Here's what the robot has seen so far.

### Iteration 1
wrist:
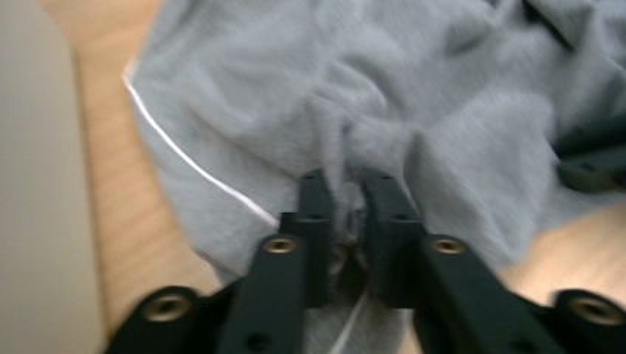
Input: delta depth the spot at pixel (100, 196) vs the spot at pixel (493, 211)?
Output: About 0.037 m.
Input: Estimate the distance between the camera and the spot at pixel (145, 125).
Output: About 0.175 m.
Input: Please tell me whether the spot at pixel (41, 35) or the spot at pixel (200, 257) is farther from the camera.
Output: The spot at pixel (41, 35).

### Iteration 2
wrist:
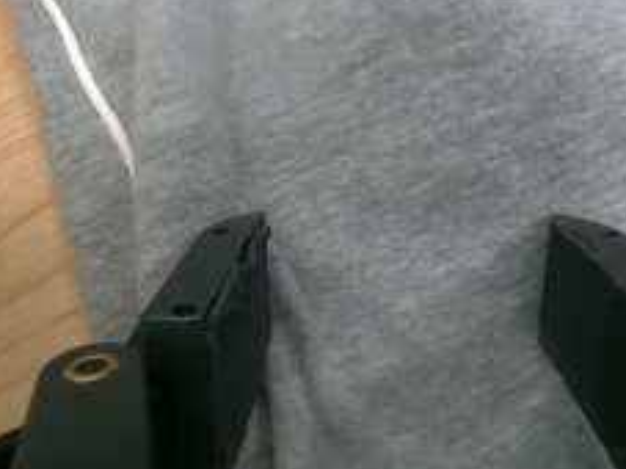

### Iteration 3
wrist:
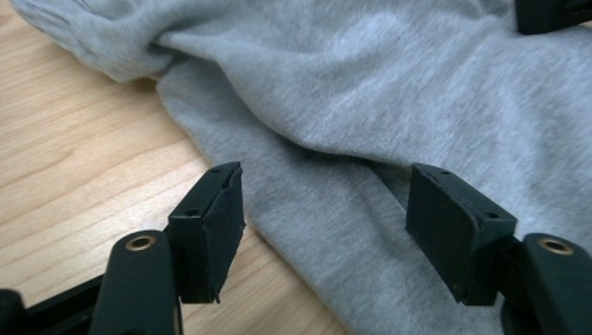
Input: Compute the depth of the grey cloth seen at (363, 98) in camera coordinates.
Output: About 0.106 m.
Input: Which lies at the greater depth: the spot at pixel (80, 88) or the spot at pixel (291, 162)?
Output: The spot at pixel (80, 88).
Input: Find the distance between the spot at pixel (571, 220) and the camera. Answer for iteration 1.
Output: About 0.128 m.
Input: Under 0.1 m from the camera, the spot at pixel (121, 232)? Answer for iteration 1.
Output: Nope.
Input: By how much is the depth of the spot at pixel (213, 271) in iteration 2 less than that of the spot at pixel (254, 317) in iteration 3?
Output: 0.025 m.
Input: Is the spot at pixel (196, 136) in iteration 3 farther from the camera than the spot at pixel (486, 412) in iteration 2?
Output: Yep.
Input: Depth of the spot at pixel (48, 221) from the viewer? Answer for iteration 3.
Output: About 0.111 m.
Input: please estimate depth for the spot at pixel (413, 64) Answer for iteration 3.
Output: About 0.118 m.
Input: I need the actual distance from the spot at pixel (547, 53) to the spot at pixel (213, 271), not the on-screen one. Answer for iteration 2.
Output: About 0.067 m.
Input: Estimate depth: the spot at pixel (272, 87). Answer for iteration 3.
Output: About 0.103 m.
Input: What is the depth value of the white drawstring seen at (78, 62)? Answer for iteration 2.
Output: About 0.111 m.
